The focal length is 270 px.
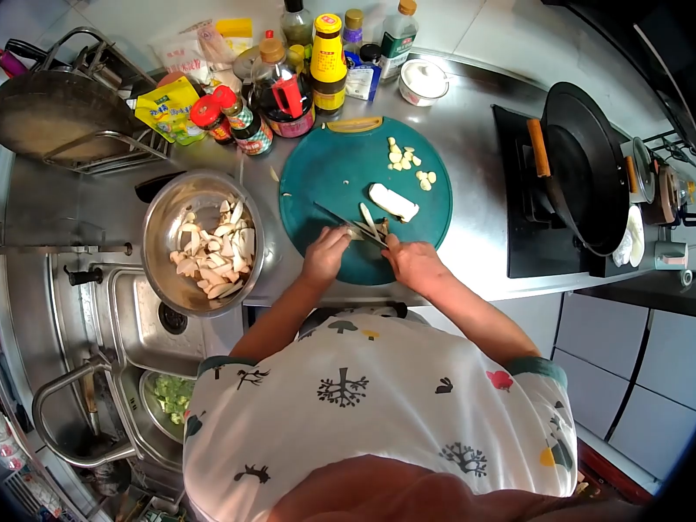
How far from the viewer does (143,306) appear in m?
0.63

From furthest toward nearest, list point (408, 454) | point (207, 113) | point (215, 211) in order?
point (215, 211) > point (207, 113) > point (408, 454)

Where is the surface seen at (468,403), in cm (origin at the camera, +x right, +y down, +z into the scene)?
(12.0, 14.0, 21.5)

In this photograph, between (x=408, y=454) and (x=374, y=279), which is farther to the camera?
(x=374, y=279)

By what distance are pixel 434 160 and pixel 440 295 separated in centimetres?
30.6

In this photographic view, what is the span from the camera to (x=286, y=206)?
52.2 centimetres

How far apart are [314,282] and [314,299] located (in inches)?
1.29

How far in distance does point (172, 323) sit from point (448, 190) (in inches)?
32.13

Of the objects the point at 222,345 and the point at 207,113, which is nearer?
the point at 207,113

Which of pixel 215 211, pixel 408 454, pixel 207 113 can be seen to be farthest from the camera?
pixel 215 211

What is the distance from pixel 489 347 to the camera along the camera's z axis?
33.9 cm

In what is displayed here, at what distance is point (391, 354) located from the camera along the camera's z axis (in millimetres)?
281

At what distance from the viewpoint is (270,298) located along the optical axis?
596 mm

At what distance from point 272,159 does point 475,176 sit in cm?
46.0

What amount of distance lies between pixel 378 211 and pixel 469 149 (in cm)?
27.7

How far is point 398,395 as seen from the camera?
23.1 centimetres

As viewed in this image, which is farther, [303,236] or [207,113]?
[303,236]

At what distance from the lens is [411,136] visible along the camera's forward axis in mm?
521

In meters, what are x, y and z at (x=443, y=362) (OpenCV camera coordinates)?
(0.106, 0.112, 0.267)

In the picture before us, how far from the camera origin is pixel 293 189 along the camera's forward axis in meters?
0.52

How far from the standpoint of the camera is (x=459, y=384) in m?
0.24

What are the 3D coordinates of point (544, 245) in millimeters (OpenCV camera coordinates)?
(516, -30, 559)

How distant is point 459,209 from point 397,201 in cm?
16.1
